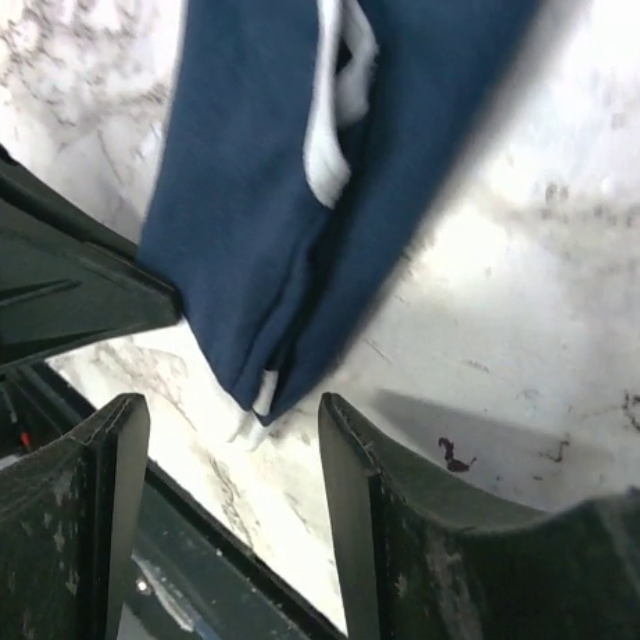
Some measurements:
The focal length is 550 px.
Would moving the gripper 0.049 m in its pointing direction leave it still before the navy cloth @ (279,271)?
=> Nope
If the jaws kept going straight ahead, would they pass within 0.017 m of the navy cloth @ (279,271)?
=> Nope
